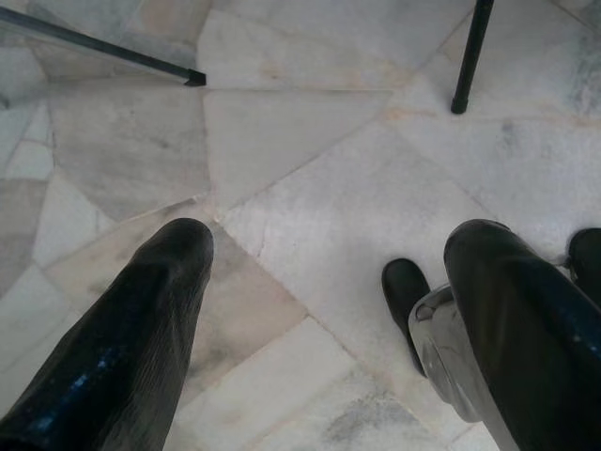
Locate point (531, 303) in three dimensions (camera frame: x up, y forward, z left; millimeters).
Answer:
(-13, 66, -40)

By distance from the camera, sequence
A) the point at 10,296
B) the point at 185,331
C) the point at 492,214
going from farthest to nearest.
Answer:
the point at 10,296 → the point at 492,214 → the point at 185,331

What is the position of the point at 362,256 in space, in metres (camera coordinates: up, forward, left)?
(-0.046, 0.614, -0.095)

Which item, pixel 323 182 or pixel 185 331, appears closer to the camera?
pixel 185 331

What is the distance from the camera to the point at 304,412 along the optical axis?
2.004ft

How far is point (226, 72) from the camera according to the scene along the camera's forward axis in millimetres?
651

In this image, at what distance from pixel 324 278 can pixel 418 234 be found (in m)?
0.167

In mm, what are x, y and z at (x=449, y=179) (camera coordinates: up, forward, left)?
(77, 604, -234)

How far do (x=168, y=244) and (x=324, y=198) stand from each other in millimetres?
547

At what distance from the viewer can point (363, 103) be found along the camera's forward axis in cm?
62.1

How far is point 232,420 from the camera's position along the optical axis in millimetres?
622

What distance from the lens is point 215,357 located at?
0.624 metres

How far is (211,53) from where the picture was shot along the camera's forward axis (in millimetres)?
656

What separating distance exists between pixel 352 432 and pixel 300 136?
48.8cm

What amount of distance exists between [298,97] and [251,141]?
10.8cm

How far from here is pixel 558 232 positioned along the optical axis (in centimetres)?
58.4

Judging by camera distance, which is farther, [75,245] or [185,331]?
[75,245]

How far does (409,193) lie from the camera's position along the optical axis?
61.0 centimetres

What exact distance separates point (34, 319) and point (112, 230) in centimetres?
22.0

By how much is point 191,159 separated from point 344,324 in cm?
38.1

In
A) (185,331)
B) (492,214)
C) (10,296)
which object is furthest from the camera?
(10,296)

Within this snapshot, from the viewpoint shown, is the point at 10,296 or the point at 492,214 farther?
the point at 10,296

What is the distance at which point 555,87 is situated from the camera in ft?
1.914
